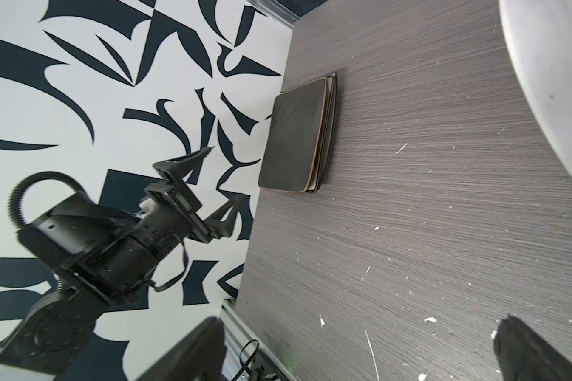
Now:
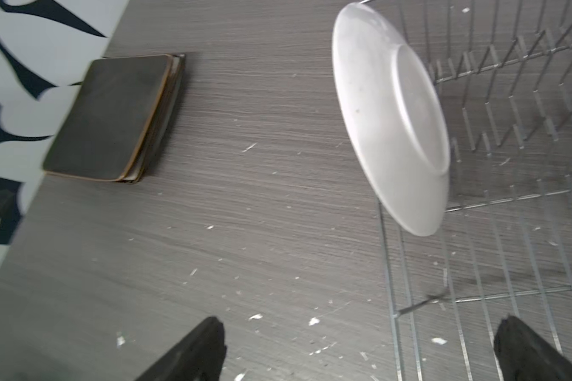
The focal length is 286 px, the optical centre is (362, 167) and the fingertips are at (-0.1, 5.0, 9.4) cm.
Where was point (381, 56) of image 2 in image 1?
[565, 5]
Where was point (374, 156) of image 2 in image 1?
out of view
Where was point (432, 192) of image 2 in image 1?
out of view
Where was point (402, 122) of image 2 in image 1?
out of view
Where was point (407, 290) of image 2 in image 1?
out of view
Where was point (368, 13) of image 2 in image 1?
out of view
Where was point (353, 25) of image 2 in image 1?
out of view
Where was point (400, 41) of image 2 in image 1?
out of view
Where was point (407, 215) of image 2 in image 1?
out of view
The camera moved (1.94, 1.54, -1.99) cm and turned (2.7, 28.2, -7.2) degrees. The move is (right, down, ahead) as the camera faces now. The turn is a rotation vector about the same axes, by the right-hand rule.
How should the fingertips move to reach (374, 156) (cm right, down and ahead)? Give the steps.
Match in image 1: out of view, so can't triangulate
Depth: about 18.1 cm
Right of the camera = (x - centre x) * depth / focal length = (374 - 362) * 18.1 / 286 = 0.8 cm
Down from the camera = (y - centre y) * depth / focal length = (156 - 167) * 18.1 / 286 = -0.7 cm
From the fingertips = (right, down, depth) - fingertips = (0.8, -0.7, 18.1) - (-0.1, 5.0, 9.4) = (0.9, -5.7, 8.7) cm
Is that point where the fingertips would close? no
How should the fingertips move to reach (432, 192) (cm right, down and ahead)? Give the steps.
Match in image 1: out of view, so can't triangulate
Depth: about 22.4 cm
Right of the camera: about 5.5 cm
Down from the camera: about 1.8 cm
From the fingertips = (right, down, depth) - fingertips = (5.5, 1.8, 22.4) - (-0.1, 5.0, 9.4) = (5.6, -3.2, 13.0) cm
Is that point where the fingertips would close? no
